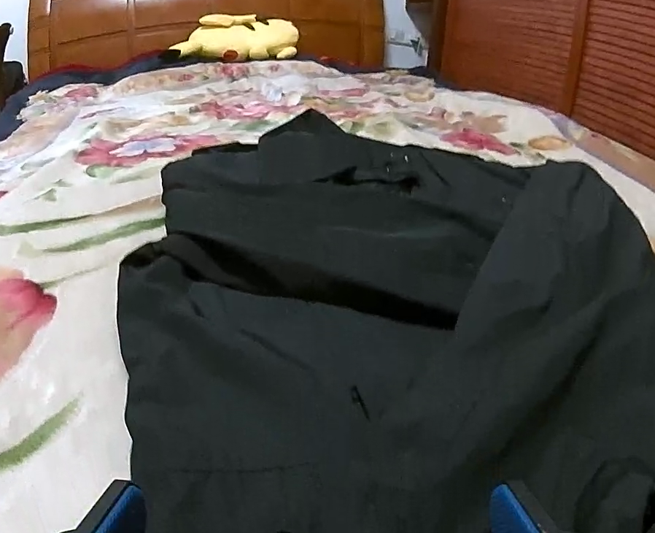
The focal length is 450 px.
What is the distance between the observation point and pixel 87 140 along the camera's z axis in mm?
600

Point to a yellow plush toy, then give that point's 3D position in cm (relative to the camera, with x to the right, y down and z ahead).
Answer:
[240,38], at (-28.5, -80.5, 140.5)

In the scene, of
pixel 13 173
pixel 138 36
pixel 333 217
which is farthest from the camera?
pixel 138 36

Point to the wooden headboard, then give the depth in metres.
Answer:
(203,0), 1.466 metres

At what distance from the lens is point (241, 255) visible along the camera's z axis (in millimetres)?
273

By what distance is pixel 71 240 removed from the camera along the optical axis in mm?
333

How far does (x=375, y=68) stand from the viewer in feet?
5.365

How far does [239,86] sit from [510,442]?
124.1 centimetres

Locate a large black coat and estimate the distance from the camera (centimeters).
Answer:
(327, 328), 23.8 centimeters

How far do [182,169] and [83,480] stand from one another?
0.319 m

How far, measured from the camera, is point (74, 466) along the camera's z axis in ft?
0.500

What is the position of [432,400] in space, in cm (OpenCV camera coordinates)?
(4.1, 5.1, 16.6)

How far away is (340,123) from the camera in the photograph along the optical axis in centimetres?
75.2

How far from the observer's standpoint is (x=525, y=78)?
47.11 inches

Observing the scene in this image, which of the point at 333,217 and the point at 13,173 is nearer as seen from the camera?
the point at 333,217

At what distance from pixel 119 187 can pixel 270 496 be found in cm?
40.2

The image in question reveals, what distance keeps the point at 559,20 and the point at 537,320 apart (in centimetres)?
124.0

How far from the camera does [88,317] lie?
9.61 inches

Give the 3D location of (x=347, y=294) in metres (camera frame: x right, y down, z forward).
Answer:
(0.011, 0.016, 0.259)

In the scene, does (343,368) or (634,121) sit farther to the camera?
(634,121)
